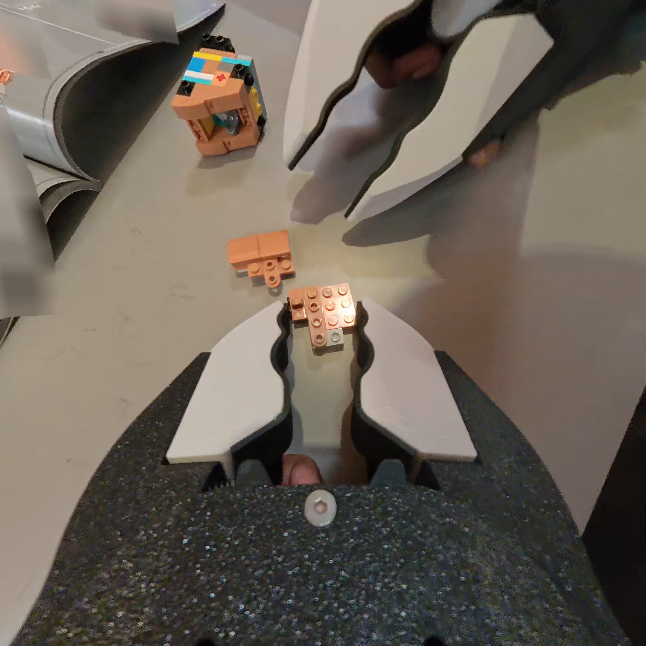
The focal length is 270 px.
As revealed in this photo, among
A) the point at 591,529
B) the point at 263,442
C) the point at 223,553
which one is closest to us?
the point at 223,553

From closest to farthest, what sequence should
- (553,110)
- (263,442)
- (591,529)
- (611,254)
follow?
1. (263,442)
2. (591,529)
3. (611,254)
4. (553,110)

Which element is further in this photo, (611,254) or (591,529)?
(611,254)

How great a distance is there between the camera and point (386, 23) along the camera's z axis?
0.096 metres

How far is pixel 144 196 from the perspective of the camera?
0.551 ft

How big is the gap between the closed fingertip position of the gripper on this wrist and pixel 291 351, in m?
0.029

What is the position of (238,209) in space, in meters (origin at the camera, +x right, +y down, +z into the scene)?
(-0.051, -0.069, 0.164)

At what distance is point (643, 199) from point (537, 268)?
76 mm

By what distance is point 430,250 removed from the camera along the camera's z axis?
154 mm

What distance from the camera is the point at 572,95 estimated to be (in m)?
0.170

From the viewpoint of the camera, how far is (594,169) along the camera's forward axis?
15.9cm

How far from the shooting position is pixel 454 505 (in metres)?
0.050

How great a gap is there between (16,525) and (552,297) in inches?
11.59

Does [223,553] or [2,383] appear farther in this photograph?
[2,383]

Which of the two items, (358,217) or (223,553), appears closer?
(223,553)

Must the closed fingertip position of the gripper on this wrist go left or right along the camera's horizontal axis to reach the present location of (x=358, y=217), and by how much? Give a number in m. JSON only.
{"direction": "right", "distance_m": 0.019}

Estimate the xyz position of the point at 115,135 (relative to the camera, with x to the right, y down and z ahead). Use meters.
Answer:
(-0.136, -0.123, 0.178)

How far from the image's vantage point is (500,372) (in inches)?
5.44

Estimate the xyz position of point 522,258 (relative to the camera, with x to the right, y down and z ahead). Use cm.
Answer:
(11.0, -3.6, 15.0)

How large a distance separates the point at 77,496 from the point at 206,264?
0.133m

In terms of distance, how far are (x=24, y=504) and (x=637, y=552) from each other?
0.951 feet

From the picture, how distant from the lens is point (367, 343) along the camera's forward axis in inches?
3.85

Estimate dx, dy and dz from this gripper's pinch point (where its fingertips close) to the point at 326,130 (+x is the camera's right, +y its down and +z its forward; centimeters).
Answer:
(0.3, -11.3, 2.9)

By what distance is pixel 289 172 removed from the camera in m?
0.168

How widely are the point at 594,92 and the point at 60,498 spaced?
38.0 cm

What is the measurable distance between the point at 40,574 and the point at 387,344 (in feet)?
0.634

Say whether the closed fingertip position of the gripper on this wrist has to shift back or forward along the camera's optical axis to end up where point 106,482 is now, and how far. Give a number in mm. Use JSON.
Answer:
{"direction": "back", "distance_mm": 87}
